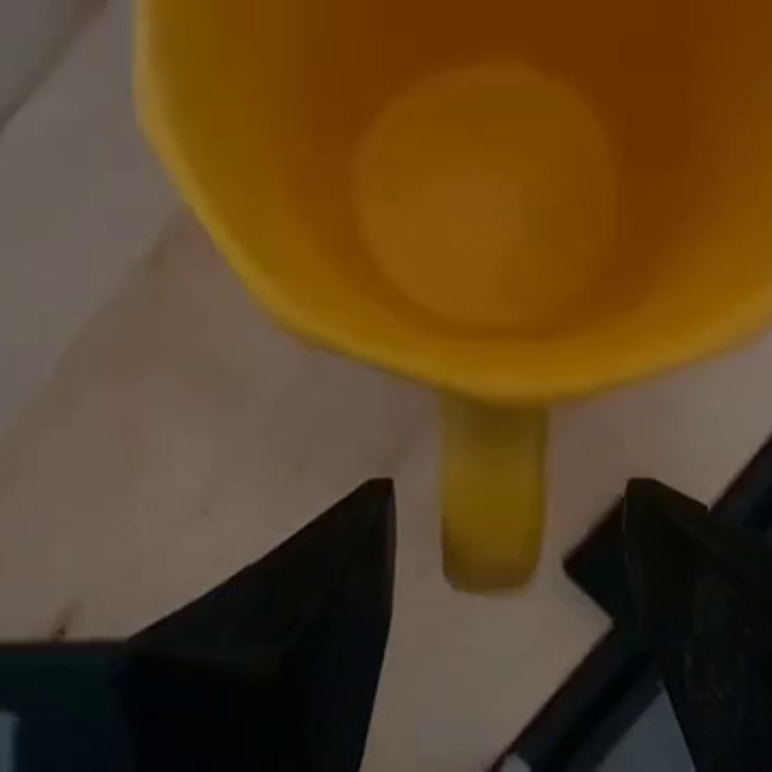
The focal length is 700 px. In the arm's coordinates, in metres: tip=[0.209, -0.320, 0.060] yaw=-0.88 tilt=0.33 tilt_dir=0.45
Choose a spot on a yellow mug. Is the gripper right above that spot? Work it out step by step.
Yellow mug: pixel (524, 191)
Going straight down, the gripper lands at: (472, 458)
Gap right in the picture ≈ 0.013 m
Gap up in the picture ≈ 0.068 m
Picture right, in the arm's axes = (cos(yaw), sin(yaw)) = (cos(-0.88), sin(-0.88)) = (0.637, -0.771)
Picture up, in the arm's axes = (-sin(yaw), cos(yaw)) = (0.771, 0.637)
Move = gap right · picture right + gap up · picture up = 0.013 · (0.637, -0.771) + 0.068 · (0.771, 0.637) = (0.061, 0.033) m
Target = tip + move = (0.209, -0.320) + (0.061, 0.033) = (0.270, -0.287) m
Length of the move = √(0.061² + 0.033²) = 0.069 m
Lined up (within 0.02 m)? 0.069 ≥ 0.02, so no
